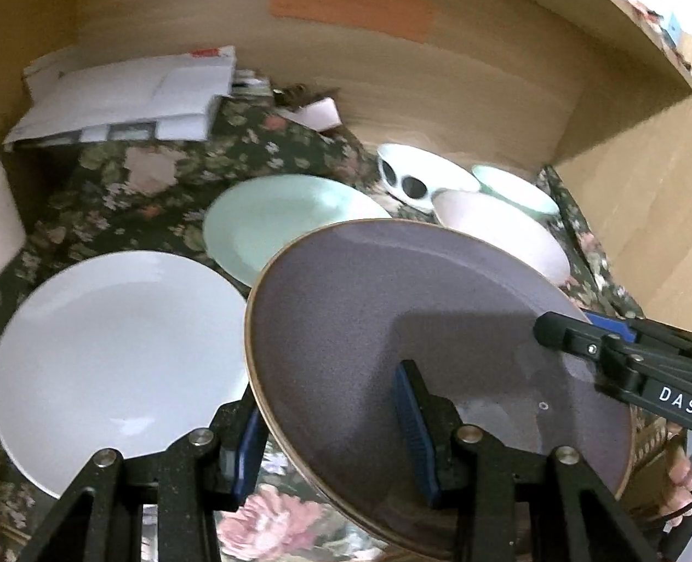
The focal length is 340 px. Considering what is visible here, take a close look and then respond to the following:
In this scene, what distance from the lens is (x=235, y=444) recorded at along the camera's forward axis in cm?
7.5

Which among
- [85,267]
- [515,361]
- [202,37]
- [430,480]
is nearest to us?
[430,480]

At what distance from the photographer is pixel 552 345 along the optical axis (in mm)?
160

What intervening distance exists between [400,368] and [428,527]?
0.055m

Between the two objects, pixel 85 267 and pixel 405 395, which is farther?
pixel 85 267

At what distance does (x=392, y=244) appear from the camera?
0.184m

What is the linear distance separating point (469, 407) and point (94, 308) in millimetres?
251

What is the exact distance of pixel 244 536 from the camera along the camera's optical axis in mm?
136

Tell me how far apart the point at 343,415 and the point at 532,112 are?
56.5 cm

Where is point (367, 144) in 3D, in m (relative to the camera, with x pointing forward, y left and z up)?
(0.462, -0.032, 0.198)

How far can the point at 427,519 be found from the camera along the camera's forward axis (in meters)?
0.077

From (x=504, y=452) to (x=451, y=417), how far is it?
0.020 m

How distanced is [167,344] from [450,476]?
0.197m

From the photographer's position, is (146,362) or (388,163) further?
(388,163)

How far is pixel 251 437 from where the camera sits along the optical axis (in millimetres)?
81

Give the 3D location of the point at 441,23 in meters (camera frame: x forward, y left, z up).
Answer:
(0.336, -0.130, 0.342)

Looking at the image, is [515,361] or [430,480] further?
[515,361]

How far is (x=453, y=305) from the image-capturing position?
17.1 cm

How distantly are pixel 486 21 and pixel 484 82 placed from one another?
100mm

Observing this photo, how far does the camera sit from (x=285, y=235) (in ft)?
1.036

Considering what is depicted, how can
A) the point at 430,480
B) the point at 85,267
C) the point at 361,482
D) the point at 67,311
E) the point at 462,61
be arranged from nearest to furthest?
the point at 430,480, the point at 361,482, the point at 67,311, the point at 85,267, the point at 462,61

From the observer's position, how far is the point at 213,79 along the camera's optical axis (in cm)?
23.7

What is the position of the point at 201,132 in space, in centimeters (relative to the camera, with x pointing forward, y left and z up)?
(22.0, 10.8, 11.3)
